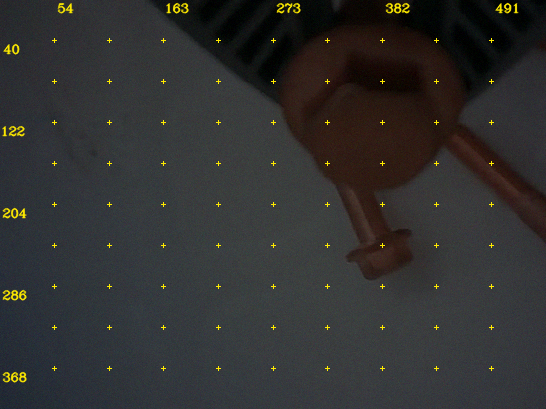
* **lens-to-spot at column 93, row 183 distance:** 21.8 cm
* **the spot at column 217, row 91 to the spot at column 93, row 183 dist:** 8.8 cm
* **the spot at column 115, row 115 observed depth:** 21.8 cm
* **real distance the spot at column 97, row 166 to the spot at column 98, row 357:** 10.9 cm
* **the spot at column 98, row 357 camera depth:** 22.3 cm
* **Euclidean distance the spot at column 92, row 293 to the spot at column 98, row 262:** 1.8 cm
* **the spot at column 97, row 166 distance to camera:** 21.8 cm
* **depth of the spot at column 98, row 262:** 22.1 cm
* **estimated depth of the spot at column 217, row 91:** 22.9 cm
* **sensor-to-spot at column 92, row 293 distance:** 22.1 cm
